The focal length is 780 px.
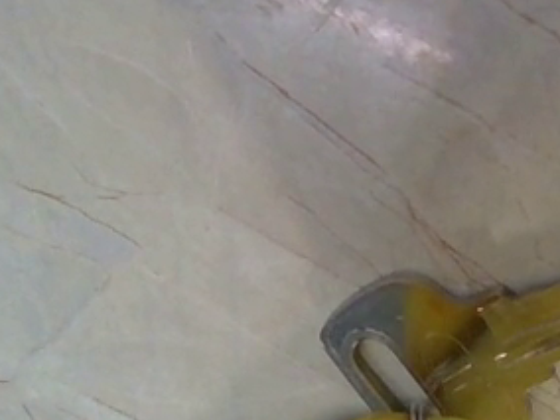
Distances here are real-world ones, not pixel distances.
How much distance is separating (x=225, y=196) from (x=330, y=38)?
2.6 cm

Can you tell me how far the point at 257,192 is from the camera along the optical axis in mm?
89

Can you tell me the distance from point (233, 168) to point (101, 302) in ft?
0.120

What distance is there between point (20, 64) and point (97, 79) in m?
0.011

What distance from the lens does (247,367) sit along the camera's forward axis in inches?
4.21

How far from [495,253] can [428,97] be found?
0.018 meters

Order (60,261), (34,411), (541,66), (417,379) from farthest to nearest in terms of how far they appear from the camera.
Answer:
(34,411), (60,261), (417,379), (541,66)

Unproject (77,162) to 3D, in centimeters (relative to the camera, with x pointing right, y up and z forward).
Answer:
(-2.4, 0.6, 10.0)

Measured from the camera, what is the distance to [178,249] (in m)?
0.100

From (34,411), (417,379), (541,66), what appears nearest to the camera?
(541,66)

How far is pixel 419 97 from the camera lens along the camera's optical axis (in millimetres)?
72

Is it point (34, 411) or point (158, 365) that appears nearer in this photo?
point (158, 365)

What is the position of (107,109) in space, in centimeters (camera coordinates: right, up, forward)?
(-1.9, 1.2, 9.3)

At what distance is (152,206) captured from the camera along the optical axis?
0.322ft

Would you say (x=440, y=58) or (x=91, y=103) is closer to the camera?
(x=440, y=58)

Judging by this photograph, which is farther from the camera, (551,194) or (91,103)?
(91,103)

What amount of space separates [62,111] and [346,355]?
4.5cm

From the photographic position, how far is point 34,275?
0.387ft

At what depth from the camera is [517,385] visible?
85 millimetres

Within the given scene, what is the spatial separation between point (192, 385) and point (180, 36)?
0.054m

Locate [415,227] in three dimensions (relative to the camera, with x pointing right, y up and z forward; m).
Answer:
(0.014, -0.002, 0.081)

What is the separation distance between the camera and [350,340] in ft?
0.307

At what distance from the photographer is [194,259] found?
100 millimetres
